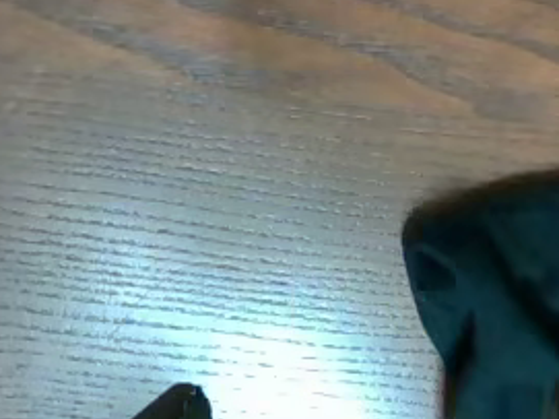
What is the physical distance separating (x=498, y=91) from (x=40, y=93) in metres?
0.134

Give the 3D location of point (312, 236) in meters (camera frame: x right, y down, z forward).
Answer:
(0.011, 0.008, 0.210)

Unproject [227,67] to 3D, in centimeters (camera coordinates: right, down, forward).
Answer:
(-1.4, -4.1, 19.5)

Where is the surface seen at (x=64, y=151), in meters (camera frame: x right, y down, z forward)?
(-0.061, -0.017, 0.201)

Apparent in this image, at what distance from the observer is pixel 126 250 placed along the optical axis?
0.687 ft

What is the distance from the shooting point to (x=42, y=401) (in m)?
0.222

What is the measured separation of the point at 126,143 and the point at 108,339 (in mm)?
62

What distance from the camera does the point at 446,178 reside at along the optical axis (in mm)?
205

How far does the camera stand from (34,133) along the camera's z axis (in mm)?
199

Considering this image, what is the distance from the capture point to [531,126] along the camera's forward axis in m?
0.201

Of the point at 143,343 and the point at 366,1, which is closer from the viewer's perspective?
the point at 366,1

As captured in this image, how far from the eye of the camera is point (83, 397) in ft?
0.729

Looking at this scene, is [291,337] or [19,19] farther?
[291,337]

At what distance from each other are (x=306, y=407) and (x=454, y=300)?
0.062 meters

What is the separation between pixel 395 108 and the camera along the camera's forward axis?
19.9 cm

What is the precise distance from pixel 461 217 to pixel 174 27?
103 mm

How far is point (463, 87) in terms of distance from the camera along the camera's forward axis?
0.198 m

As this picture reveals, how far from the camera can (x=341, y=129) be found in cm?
20.1

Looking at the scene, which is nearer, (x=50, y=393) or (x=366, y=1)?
(x=366, y=1)

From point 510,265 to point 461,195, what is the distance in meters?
0.027
